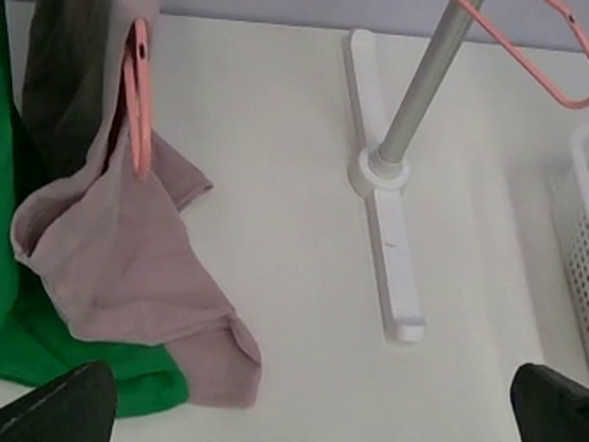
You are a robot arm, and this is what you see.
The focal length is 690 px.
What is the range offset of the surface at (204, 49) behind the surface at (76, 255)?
around 30.8 centimeters
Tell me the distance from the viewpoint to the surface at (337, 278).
around 64.0 centimeters
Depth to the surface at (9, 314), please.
around 51.0 centimeters
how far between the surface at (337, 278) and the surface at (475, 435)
around 19.0 centimeters
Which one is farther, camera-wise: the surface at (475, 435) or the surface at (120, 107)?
the surface at (475, 435)
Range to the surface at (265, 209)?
around 66.2 centimeters
